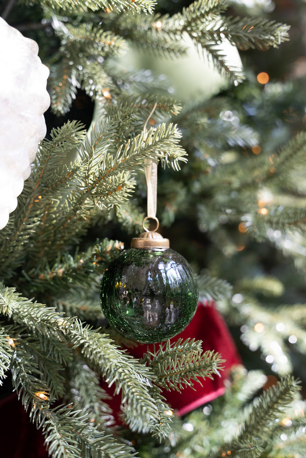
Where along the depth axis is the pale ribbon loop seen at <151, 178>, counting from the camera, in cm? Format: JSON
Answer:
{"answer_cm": 38.2}
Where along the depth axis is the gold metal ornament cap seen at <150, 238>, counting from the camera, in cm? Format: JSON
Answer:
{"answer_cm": 37.4}
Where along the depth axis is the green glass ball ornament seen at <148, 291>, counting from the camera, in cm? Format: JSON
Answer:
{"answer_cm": 34.3}
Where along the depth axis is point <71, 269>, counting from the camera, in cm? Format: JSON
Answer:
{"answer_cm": 38.9}
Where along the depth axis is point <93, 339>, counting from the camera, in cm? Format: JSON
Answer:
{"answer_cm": 32.4}
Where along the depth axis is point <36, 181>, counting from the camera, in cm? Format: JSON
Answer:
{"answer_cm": 35.4}
